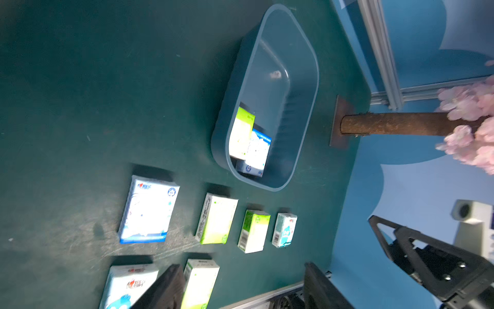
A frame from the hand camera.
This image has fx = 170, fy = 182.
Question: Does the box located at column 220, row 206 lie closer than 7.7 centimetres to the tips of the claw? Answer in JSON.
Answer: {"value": false}

